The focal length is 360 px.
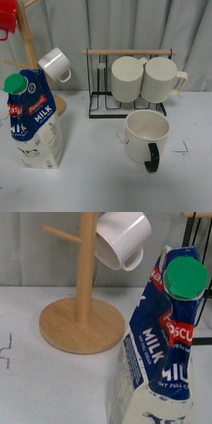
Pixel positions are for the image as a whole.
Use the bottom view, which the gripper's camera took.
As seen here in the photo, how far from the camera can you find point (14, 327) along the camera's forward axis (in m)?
0.52

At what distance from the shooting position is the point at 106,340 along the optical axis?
49.7 centimetres

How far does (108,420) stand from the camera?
40.5 centimetres

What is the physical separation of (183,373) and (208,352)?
0.845ft

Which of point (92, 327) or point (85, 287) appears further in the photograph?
point (92, 327)

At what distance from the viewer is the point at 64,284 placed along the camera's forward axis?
618mm

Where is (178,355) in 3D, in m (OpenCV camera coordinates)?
(0.051, 0.026, 0.269)

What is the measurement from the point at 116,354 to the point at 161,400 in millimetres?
206

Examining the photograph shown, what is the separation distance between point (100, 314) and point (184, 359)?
0.28 m

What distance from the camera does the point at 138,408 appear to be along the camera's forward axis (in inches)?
12.12

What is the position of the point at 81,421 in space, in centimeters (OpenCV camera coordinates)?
(-2.7, 11.2, 39.9)

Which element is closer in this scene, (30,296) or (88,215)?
(88,215)

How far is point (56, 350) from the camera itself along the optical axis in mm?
489

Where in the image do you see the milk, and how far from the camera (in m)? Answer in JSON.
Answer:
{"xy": [160, 361], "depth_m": 0.290}

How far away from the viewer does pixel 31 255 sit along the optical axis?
0.55 meters

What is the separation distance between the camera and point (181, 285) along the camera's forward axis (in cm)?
26.3

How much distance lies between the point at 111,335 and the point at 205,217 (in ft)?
0.66

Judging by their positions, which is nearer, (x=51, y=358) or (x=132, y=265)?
(x=51, y=358)
